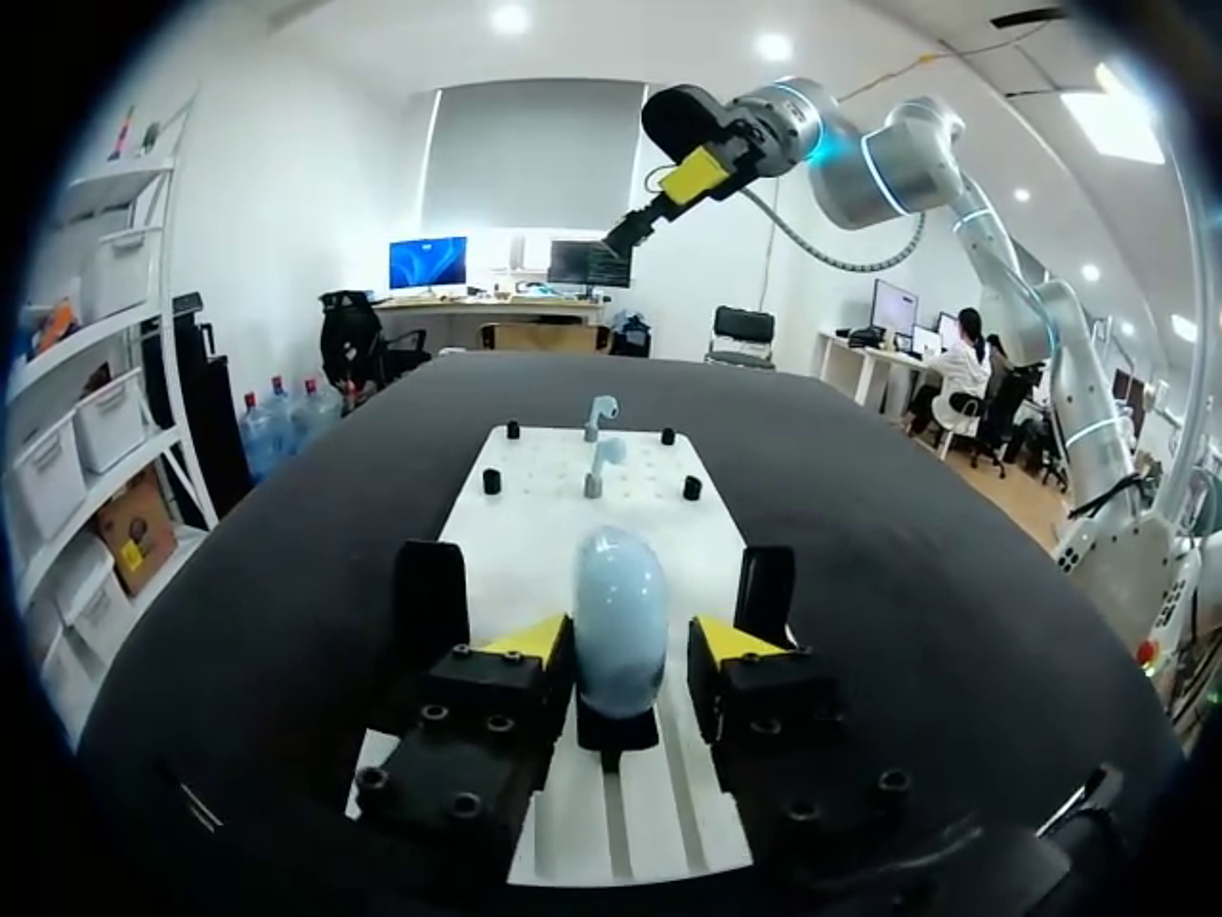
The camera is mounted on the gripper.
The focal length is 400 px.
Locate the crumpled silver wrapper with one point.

Crumpled silver wrapper not found.

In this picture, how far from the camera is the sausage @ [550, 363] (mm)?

Not found.

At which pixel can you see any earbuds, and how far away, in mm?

[596, 413], 294 mm

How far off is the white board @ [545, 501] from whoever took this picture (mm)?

230 mm.

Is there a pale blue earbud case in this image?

Yes.

